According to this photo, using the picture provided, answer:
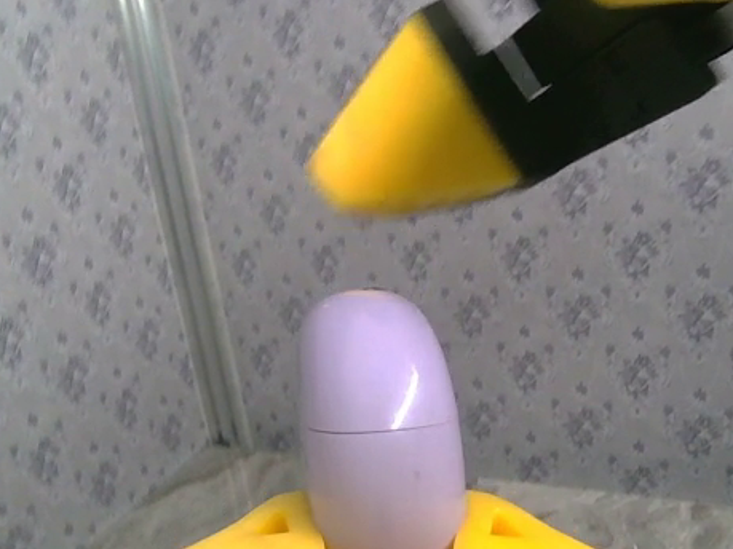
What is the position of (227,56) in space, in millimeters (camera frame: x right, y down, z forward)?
(-159, -249, 731)

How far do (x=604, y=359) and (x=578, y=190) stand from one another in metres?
0.180

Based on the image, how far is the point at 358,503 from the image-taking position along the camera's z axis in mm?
71

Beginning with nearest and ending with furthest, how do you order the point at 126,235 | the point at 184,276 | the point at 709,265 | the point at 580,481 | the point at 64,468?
the point at 709,265
the point at 64,468
the point at 580,481
the point at 126,235
the point at 184,276

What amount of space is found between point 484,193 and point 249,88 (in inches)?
23.75

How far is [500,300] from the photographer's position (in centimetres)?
68.0

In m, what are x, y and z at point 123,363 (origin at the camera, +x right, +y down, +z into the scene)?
(-0.284, 0.104, 0.731)

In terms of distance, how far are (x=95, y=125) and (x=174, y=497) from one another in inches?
16.97

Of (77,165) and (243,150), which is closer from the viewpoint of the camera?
(77,165)

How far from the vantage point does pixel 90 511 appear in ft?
2.219

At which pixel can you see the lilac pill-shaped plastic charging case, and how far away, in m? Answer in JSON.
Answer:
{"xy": [382, 479], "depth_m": 0.071}

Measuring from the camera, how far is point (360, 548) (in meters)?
0.071

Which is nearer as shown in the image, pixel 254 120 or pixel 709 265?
pixel 709 265

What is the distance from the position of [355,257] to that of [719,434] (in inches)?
16.99

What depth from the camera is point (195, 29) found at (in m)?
0.738

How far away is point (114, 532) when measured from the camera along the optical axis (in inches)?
26.07

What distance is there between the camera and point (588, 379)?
0.663m

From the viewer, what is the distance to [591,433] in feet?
2.225
